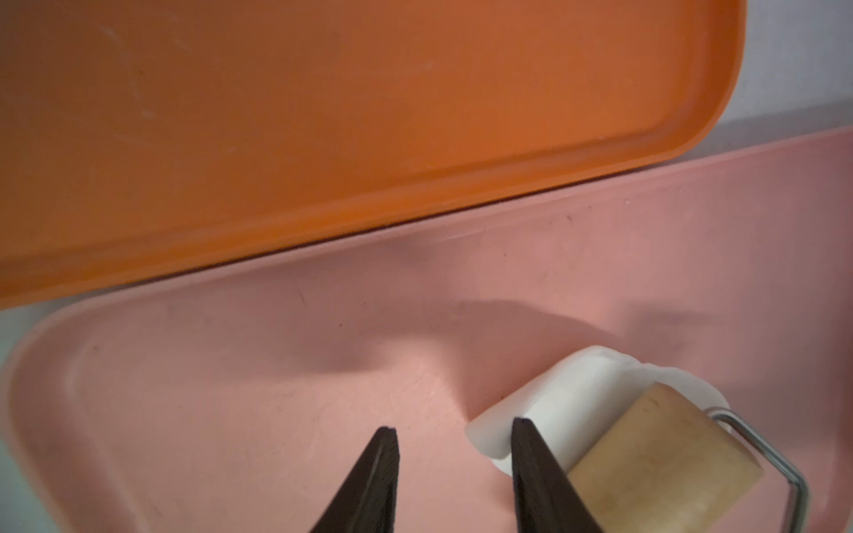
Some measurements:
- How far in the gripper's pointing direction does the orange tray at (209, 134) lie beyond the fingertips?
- 4 centimetres.
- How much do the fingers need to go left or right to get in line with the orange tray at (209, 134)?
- Left: 7 centimetres.
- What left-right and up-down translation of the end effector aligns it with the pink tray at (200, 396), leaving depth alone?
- Left: 8 centimetres, up: 0 centimetres.
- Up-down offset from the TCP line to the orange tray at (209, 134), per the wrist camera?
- Up: 8 centimetres.
